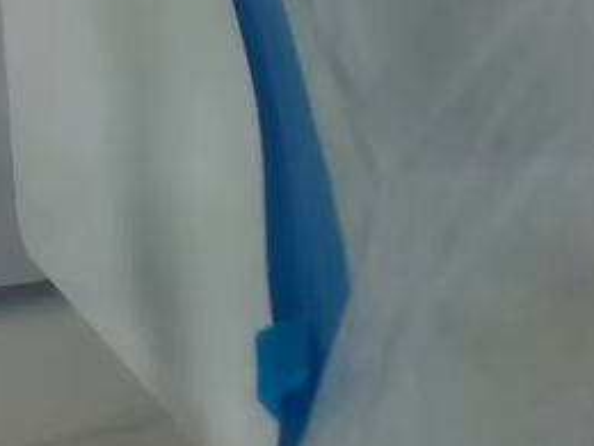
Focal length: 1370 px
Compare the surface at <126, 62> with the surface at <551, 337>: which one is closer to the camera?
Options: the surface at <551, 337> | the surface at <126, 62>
the surface at <551, 337>
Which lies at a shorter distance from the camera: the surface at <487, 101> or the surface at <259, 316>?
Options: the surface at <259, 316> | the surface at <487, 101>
the surface at <487, 101>
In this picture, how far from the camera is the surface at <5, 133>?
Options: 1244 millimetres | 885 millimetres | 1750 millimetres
885 millimetres
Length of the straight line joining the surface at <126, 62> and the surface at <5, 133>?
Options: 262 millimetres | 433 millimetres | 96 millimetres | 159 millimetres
262 millimetres
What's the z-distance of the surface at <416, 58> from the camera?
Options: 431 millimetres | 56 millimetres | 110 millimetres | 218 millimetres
431 millimetres
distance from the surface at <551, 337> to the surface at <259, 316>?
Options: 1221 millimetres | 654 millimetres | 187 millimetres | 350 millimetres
187 millimetres
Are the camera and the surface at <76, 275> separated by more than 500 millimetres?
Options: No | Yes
Yes
